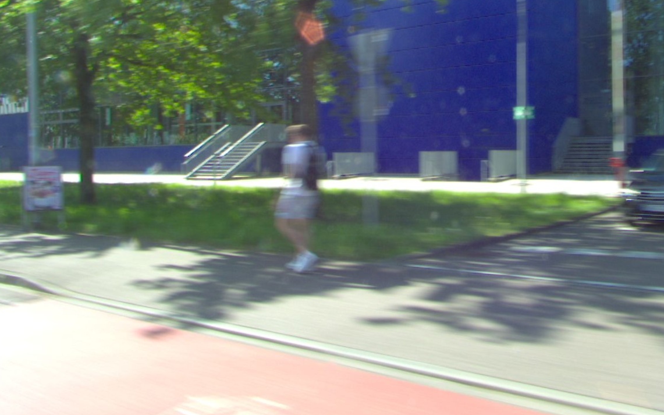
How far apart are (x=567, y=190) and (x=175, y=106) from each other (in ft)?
53.7

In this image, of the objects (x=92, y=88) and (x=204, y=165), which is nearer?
(x=92, y=88)

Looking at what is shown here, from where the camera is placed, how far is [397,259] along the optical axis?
25.2ft

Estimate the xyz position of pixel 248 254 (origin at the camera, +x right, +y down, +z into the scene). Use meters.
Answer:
(-1.18, 0.65, 8.74)

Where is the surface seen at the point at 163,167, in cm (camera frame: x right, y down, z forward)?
(-1113, -263, 4049)

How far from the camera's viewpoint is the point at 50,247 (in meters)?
10.2

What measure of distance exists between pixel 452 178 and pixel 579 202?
12.3m

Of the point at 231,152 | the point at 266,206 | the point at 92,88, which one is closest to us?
the point at 266,206

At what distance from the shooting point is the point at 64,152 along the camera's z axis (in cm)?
4838

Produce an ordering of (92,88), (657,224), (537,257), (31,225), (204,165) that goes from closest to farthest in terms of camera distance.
(537,257) → (657,224) → (31,225) → (92,88) → (204,165)

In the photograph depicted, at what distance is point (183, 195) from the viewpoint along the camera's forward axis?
21523 millimetres

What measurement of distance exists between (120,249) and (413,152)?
19744mm

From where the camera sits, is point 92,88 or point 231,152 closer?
point 92,88

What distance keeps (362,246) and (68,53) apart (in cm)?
1541

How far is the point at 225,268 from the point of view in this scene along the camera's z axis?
799 centimetres

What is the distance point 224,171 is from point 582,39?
19935 millimetres

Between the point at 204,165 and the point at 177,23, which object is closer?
the point at 177,23

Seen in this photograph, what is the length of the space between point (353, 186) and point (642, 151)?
1552cm

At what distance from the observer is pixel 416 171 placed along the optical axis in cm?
2769

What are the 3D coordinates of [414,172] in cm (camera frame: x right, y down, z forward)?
(405, -163, 2782)

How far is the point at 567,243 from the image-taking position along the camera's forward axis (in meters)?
8.93

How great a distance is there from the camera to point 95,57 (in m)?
20.6

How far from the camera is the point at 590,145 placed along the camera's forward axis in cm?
2871
